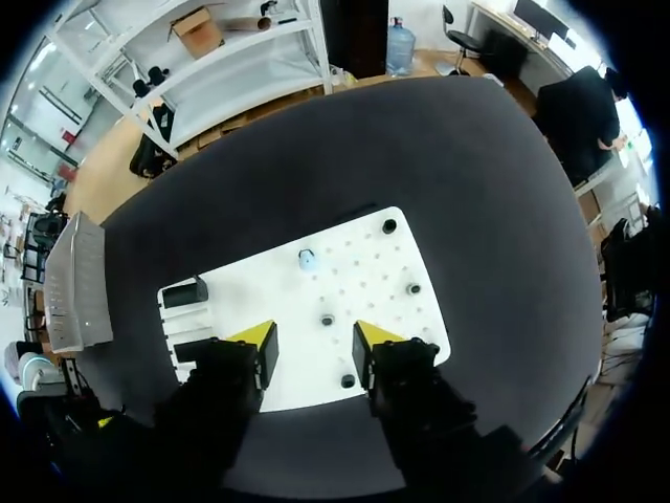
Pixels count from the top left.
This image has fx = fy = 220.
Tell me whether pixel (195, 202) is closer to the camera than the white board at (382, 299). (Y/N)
N
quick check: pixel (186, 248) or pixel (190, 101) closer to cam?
pixel (186, 248)
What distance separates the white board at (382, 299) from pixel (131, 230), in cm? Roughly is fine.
roughly 37 centimetres
